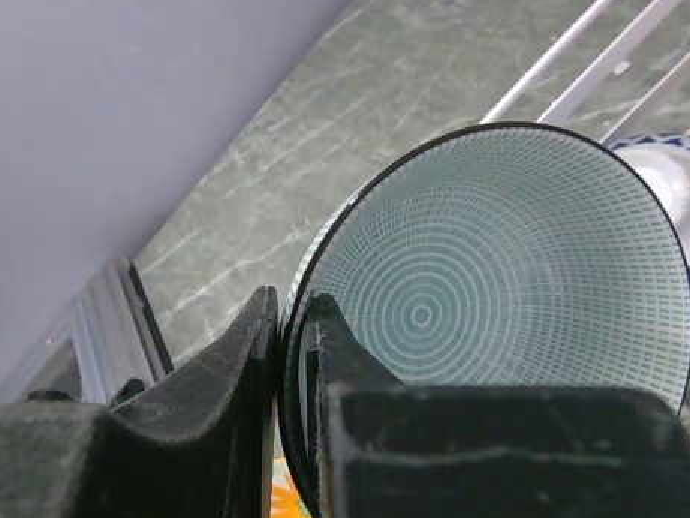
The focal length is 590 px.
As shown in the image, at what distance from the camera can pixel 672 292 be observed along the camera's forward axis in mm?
157

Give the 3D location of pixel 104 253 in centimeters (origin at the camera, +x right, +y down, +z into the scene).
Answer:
(-29.2, -0.7, 69.9)

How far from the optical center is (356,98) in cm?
56.1

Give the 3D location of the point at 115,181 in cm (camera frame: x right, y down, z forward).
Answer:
(-26.0, -8.8, 65.4)

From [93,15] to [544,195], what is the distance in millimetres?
533

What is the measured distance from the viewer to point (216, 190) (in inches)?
25.33

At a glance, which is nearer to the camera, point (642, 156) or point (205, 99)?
point (642, 156)

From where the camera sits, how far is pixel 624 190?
0.503 feet

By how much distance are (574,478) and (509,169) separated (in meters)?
0.13

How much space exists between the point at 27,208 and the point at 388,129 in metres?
0.40

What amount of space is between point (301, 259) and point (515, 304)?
0.36 meters

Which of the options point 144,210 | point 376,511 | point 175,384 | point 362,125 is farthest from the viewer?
point 144,210

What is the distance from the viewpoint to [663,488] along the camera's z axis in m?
0.03

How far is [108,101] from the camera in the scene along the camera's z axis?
598 mm

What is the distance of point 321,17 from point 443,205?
1.862 feet

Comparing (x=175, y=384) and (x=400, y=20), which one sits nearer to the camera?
(x=175, y=384)

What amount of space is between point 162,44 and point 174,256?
225mm

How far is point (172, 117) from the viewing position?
0.64m

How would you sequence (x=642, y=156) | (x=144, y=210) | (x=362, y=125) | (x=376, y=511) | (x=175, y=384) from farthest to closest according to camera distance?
(x=144, y=210) → (x=362, y=125) → (x=642, y=156) → (x=175, y=384) → (x=376, y=511)

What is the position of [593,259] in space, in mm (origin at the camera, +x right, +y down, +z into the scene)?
(68, 0, 164)

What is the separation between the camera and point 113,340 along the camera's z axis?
0.64m

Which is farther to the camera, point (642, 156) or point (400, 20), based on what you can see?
point (400, 20)

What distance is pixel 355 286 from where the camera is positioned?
0.15 m
